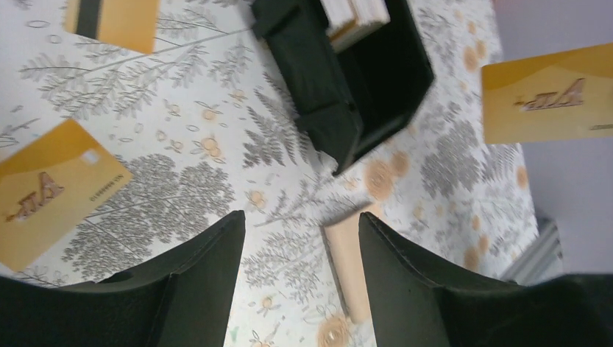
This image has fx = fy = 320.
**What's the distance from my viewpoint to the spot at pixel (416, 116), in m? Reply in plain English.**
In camera coordinates, the spot at pixel (416, 116) has a depth of 0.409 metres.

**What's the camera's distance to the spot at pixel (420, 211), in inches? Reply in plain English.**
The distance between the lens and the spot at pixel (420, 211) is 15.9 inches.

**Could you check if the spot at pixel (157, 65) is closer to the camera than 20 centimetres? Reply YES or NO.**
NO.

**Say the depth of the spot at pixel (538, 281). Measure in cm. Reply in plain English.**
The range from the camera to the spot at pixel (538, 281) is 56.9 centimetres.

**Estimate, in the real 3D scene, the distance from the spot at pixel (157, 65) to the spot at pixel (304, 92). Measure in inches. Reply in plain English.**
In the real scene, the spot at pixel (157, 65) and the spot at pixel (304, 92) are separated by 4.7 inches, point to point.

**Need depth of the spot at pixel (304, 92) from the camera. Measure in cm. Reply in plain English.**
The spot at pixel (304, 92) appears at a camera distance of 28.6 centimetres.

